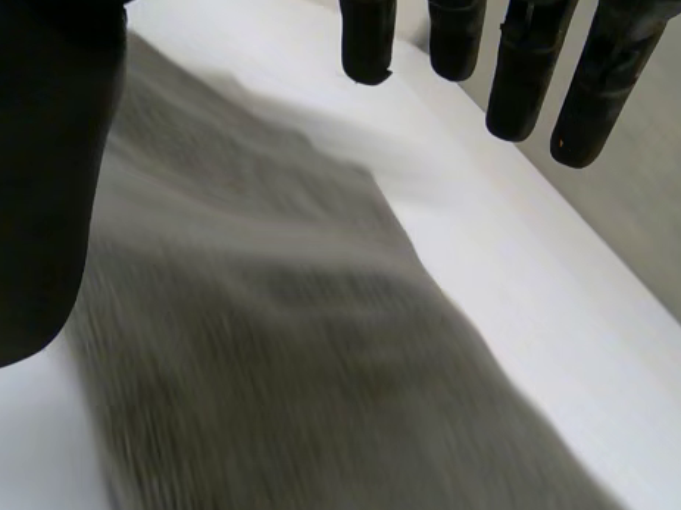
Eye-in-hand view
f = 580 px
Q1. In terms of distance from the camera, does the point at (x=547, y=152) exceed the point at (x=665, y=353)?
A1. Yes

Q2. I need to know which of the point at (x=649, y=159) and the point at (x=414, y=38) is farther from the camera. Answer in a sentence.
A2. The point at (x=414, y=38) is the more distant one.

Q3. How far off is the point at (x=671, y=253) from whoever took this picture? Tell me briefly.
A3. Around 62.3 centimeters.

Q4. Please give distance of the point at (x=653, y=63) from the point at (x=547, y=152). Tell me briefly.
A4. Estimated: 14.9 centimeters.

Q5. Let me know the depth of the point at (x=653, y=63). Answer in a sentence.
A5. Its depth is about 65.0 centimeters.

